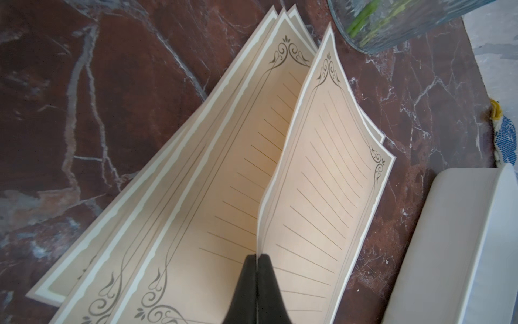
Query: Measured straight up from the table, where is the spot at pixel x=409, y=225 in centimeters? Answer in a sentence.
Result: It's 0.0 centimetres up.
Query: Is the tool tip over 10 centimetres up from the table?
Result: no
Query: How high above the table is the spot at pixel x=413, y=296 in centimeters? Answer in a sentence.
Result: It's 2.9 centimetres up.
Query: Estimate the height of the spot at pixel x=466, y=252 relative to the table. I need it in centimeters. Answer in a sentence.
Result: It's 6.3 centimetres up.
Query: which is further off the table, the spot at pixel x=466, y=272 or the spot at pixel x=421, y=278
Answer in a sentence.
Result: The spot at pixel x=466, y=272 is higher.
